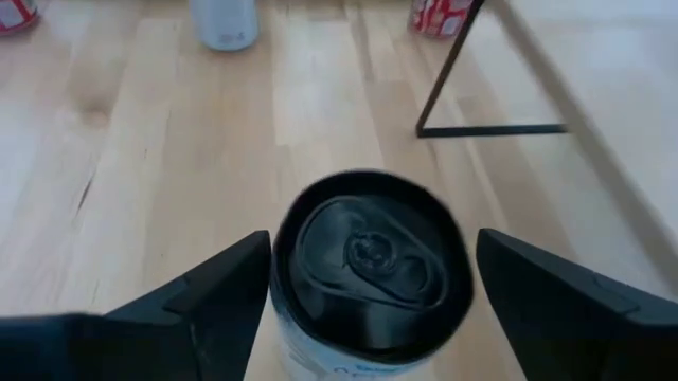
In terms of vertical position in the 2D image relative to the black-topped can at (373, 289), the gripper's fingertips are further up.
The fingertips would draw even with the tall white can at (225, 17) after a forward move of 26.7 cm.
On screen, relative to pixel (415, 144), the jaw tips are lower.
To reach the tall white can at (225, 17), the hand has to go left.
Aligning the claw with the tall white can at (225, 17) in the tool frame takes 11.9 cm left and 9.6 cm up.
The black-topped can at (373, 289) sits 2.2 cm from the gripper's fingertips.
